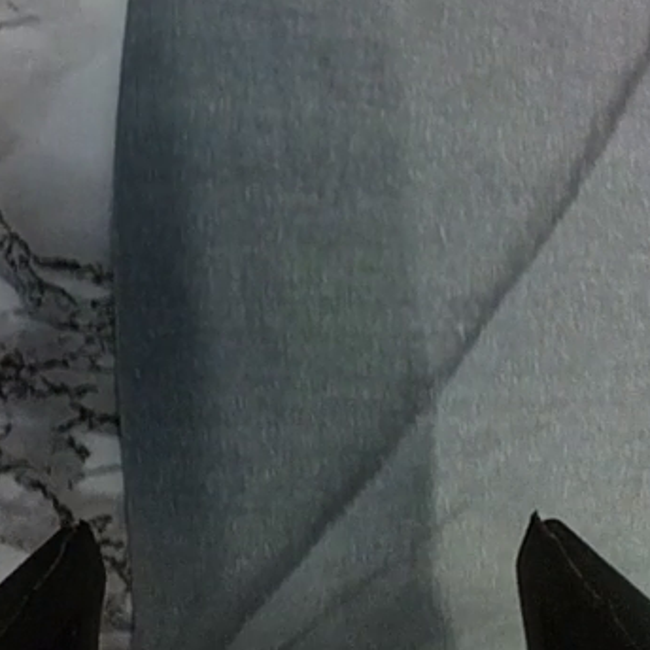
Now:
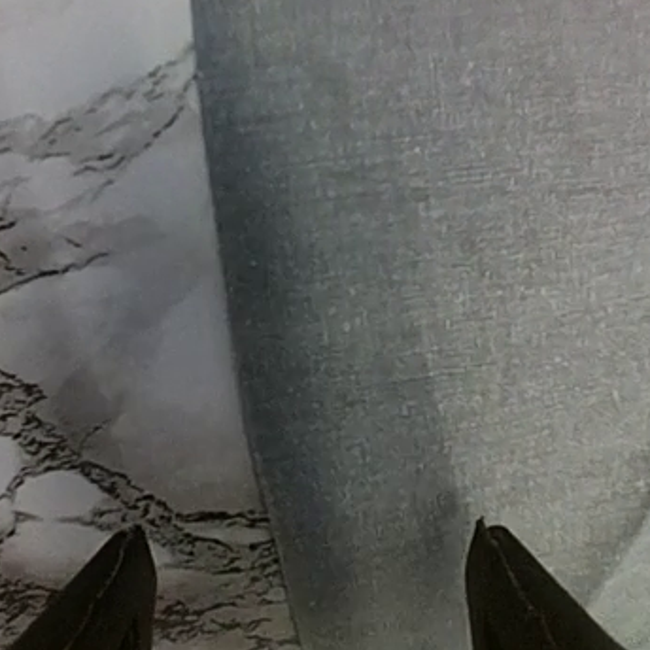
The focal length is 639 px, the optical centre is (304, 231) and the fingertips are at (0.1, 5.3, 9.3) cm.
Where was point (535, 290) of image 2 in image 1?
[375, 110]
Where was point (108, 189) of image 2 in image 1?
out of view
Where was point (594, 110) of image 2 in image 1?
out of view
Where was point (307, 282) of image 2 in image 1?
[187, 63]
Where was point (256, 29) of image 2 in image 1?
out of view
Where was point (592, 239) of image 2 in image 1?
[433, 83]
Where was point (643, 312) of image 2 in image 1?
[474, 164]
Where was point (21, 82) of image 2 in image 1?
out of view
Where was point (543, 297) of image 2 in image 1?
[381, 119]
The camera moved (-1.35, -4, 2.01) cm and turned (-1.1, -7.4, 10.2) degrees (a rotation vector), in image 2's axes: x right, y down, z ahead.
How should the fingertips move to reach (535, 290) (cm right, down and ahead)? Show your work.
Match in image 1: (375, 110)
Lens distortion: small
With the camera's turn undone = (375, 110) rotated by (1.1, 7.4, -10.2) degrees = (436, 76)
Shift in y = 76 - 290 = -214 px
Pixels from centre = 76 - 231 = -155 px
Depth = (focal length × move down - pixels from centre × move ahead) / shift = (639 × (-4) - (-155) × 2.01) / (-214) = (-2556 - (-311.55)) / (-214) = -2244.45 / (-214) = 10.5 cm
Right of the camera ≈ 4.0 cm
Down from the camera ≈ 1.0 cm
From the fingertips = (right, down, depth) - fingertips = (4.0, 1.0, 10.5) - (0.1, 5.3, 9.3) = (3.9, -4.3, 1.2) cm
Between the fingers? no
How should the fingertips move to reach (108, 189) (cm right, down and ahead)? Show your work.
Match in image 1: out of view, so can't triangulate
Depth by eye ≈ 10.0 cm
Right of the camera = (x - centre x) × depth / focal length = (108 - 304) × 10.0 / 639 = -3.1 cm
Down from the camera = (y - centre y) × depth / focal length = (189 - 231) × 10.0 / 639 = -0.7 cm
From the fingertips = (right, down, depth) - fingertips = (-3.1, -0.7, 10.0) - (0.1, 5.3, 9.3) = (-3.2, -6.0, 0.7) cm
Between the fingers? no
